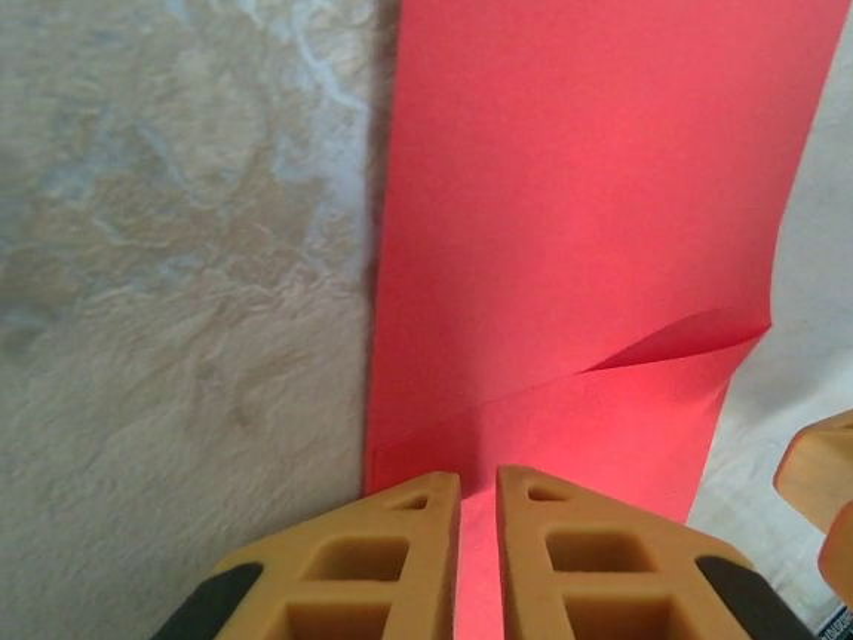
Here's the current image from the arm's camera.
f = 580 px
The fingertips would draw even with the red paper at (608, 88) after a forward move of 0.016 meters.
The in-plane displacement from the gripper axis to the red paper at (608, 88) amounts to 0.019 meters to the right and 0.061 meters up.
